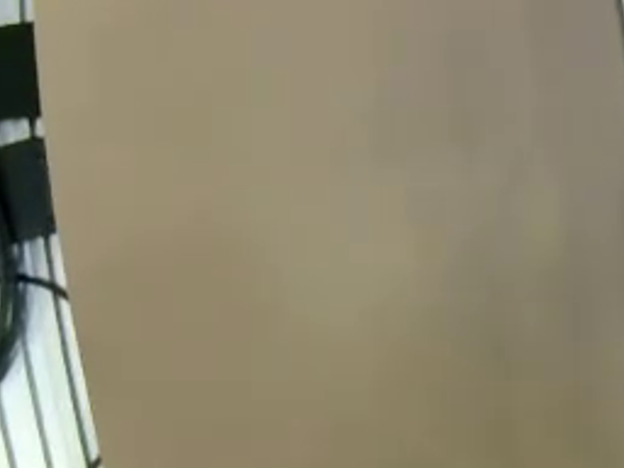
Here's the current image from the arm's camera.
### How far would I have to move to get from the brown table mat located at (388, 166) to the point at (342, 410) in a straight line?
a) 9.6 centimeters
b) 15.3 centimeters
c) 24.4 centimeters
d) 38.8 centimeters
a

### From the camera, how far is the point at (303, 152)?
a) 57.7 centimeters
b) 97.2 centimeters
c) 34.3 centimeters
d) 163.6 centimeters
c

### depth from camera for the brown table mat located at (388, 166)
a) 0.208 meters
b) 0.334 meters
b

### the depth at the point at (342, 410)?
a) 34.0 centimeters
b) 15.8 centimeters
a

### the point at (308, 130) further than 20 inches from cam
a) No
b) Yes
a

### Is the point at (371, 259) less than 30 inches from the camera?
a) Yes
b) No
a

